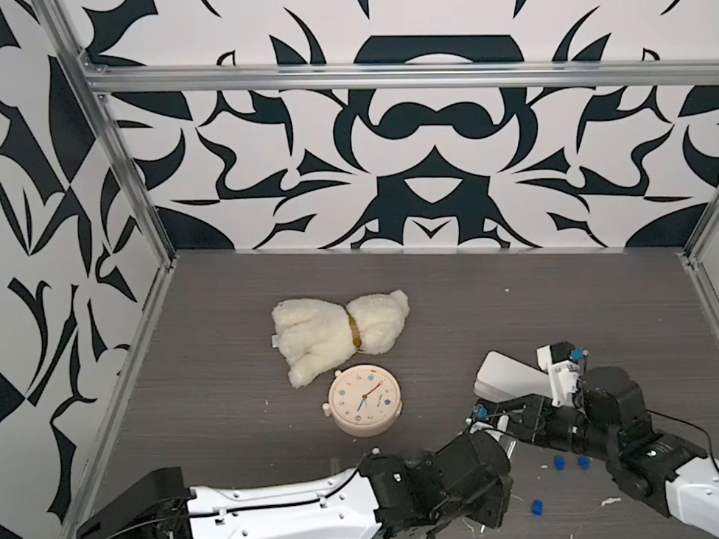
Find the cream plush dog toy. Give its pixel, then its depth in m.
(312, 336), 0.964 m
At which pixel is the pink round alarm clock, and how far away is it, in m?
(365, 399), 0.969 m
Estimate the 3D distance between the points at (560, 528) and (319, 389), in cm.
46.2
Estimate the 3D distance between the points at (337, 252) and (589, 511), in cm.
74.0
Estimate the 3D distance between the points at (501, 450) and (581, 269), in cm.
71.8
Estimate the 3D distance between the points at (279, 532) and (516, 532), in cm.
49.7
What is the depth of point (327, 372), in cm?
101.2
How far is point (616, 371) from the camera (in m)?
0.67
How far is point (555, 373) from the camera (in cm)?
77.4
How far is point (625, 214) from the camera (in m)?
1.20
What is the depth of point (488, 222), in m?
1.22
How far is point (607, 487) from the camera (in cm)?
65.5
